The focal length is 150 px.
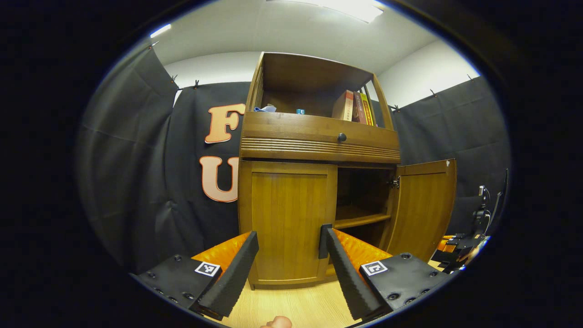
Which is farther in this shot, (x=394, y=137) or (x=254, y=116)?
(x=394, y=137)

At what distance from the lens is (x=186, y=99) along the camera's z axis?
831mm

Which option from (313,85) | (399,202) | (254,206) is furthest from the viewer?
(313,85)

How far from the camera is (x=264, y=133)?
391 mm

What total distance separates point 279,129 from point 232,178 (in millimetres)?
599

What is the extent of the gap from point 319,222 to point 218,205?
710mm

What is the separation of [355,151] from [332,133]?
100 mm

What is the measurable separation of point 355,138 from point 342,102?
0.375 meters

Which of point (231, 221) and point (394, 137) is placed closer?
point (394, 137)

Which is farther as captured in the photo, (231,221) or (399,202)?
(231,221)

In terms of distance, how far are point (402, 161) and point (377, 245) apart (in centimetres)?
107.3

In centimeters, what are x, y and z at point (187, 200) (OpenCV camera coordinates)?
(-70.0, 26.5, 77.7)

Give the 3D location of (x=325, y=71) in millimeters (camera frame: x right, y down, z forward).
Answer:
(186, -578, 614)

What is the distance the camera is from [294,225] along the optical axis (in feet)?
1.260

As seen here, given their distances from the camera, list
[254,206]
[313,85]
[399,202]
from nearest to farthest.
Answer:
[254,206], [399,202], [313,85]

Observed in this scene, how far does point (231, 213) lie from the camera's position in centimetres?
83.8

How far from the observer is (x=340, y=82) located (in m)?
0.698

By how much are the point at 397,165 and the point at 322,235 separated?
0.417m

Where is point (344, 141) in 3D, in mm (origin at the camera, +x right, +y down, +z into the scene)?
(167, -84, 427)

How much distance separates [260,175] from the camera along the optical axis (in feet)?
1.254

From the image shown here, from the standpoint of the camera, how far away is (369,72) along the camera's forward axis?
1.843 feet

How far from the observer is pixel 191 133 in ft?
2.746

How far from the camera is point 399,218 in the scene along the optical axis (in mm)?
411
